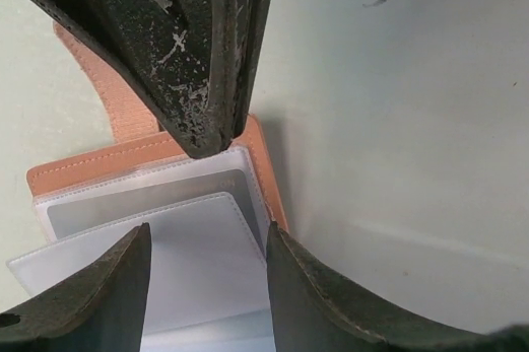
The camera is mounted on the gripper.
Would you say the grey credit card is less than 4 cm from the gripper's fingertips? Yes or no?
No
